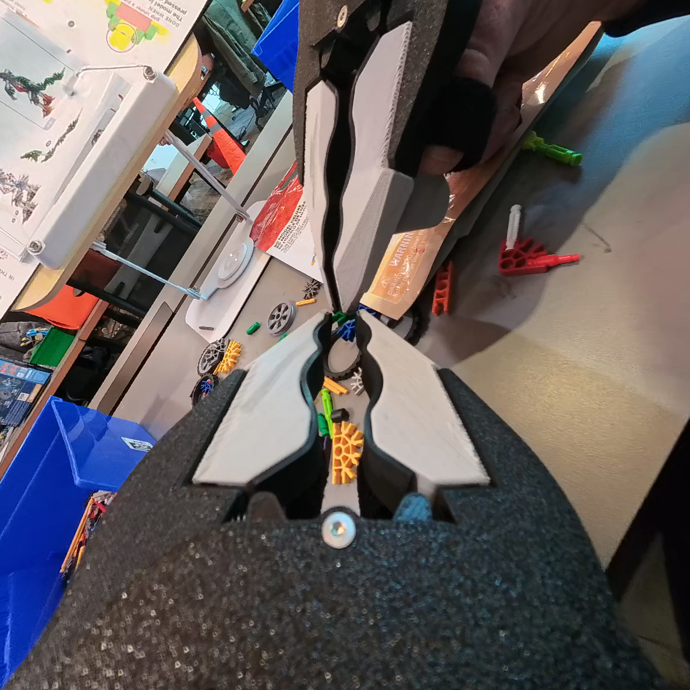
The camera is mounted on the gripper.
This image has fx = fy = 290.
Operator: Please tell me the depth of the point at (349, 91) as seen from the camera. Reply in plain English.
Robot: Relative to the camera, the point at (349, 91) sits at a depth of 131 mm.
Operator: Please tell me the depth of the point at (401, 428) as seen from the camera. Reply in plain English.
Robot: Relative to the camera, the point at (401, 428) sits at a depth of 75 mm.
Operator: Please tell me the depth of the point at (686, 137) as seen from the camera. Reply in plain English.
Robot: Relative to the camera, the point at (686, 137) sits at a depth of 143 mm.
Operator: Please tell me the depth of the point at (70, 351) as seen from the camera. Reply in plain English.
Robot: Relative to the camera, the point at (70, 351) sits at a depth of 1442 mm.
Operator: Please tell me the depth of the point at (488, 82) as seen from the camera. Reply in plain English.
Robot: Relative to the camera, the point at (488, 82) sits at a depth of 106 mm.
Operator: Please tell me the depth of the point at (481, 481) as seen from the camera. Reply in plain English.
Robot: Relative to the camera, the point at (481, 481) sits at a depth of 63 mm.
